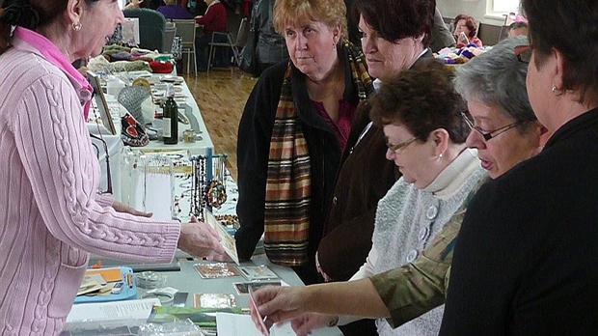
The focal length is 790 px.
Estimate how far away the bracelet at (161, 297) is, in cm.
215.8
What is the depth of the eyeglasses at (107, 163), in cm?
254.3
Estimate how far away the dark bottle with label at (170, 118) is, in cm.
380.7
